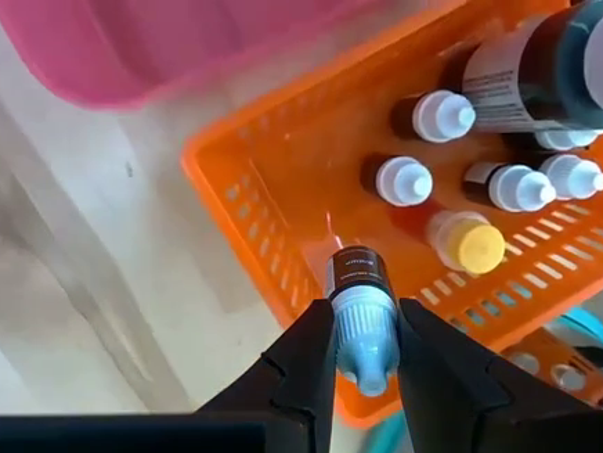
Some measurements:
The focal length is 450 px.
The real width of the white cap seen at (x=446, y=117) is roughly 0.020 m.
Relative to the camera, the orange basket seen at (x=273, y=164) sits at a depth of 0.185 m.
